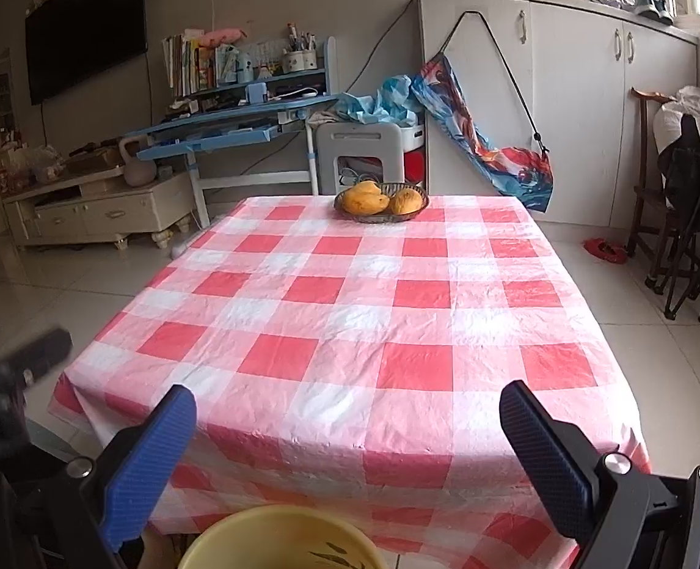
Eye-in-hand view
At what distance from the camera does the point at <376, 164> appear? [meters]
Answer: ~1.324 m
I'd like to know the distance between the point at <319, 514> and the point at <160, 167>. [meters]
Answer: ~1.759 m
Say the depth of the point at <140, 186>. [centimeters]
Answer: ~149.3 cm
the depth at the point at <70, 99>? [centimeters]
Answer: ~166.9 cm
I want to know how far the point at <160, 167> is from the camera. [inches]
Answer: ~63.4 in
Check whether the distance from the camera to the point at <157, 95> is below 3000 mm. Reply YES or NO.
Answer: YES
